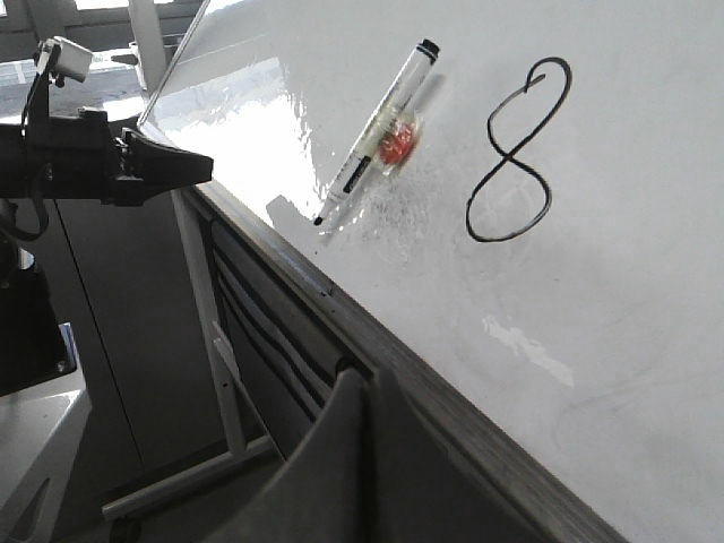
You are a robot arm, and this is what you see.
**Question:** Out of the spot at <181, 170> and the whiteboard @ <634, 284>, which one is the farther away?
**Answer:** the spot at <181, 170>

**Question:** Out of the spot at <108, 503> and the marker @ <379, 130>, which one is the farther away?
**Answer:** the spot at <108, 503>

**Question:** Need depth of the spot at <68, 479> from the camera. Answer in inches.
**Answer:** 17.9 inches

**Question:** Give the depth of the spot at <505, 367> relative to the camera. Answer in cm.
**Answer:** 25.6 centimeters

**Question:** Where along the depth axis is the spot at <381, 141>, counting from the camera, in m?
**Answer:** 0.363 meters

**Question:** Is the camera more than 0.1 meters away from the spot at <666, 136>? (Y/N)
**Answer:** Y

